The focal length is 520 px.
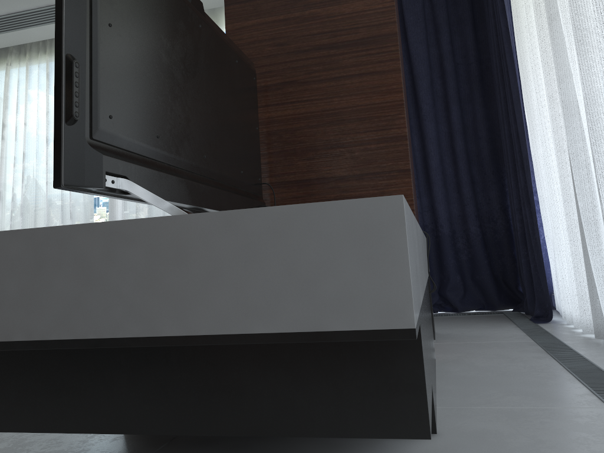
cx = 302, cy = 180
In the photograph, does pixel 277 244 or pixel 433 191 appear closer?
pixel 277 244

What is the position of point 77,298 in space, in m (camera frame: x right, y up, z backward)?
(-0.37, -0.19, -0.86)

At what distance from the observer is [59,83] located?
104 cm

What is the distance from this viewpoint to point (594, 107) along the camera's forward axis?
1928 millimetres

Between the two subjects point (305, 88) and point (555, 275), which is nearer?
point (305, 88)

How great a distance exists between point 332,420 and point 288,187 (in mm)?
1438

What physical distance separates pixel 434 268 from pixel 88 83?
10.2 ft

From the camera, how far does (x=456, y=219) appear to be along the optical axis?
374cm

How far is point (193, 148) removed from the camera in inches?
60.3

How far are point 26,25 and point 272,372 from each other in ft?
14.8

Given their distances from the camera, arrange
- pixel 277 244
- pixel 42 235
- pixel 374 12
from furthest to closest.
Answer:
pixel 374 12
pixel 42 235
pixel 277 244

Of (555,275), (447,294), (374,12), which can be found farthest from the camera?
(447,294)

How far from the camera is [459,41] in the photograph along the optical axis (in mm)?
3891

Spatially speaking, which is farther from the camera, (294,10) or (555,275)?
(555,275)

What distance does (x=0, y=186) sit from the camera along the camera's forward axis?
15.4 ft

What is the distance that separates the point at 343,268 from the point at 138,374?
51 centimetres

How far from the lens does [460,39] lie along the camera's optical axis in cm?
389

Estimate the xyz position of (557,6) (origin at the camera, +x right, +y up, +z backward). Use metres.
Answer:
(1.15, 0.79, -2.36)

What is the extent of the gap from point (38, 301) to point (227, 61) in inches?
47.5

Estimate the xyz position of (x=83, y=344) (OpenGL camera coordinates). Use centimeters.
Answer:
(-35, -27, -84)

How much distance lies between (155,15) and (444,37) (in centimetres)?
292

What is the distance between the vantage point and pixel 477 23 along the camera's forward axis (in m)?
3.87

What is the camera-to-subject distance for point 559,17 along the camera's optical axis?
7.70 ft
